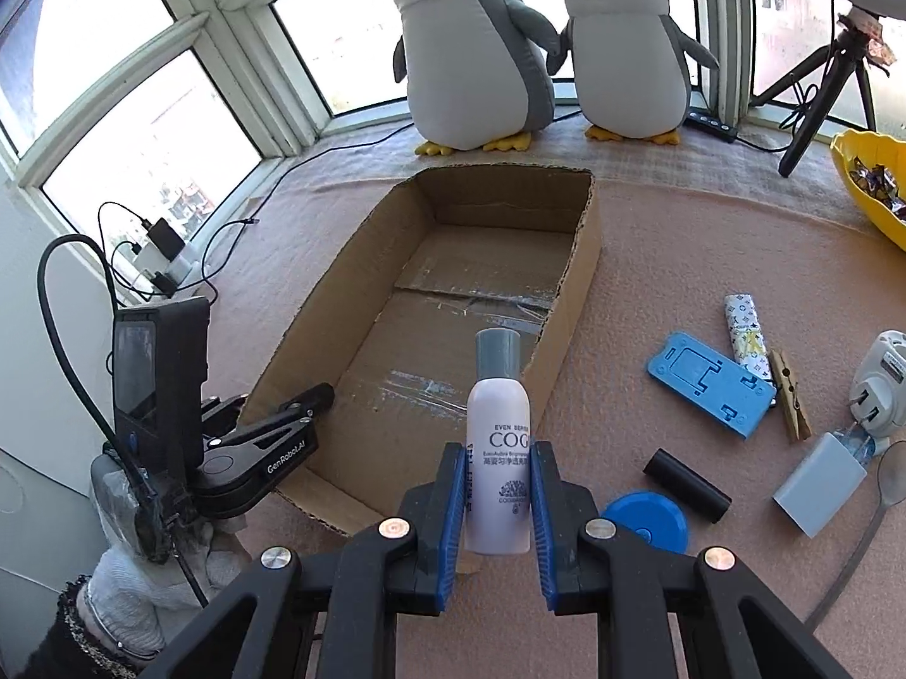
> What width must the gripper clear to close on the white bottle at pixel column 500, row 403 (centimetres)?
The white bottle at pixel column 500, row 403: about 1.9 centimetres.
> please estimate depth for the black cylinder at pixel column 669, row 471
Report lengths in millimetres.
The depth is 183 millimetres.
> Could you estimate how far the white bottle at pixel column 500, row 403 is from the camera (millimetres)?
I'd say 117 millimetres.
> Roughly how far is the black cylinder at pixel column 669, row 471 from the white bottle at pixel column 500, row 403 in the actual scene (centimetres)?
Close to 11.9 centimetres.
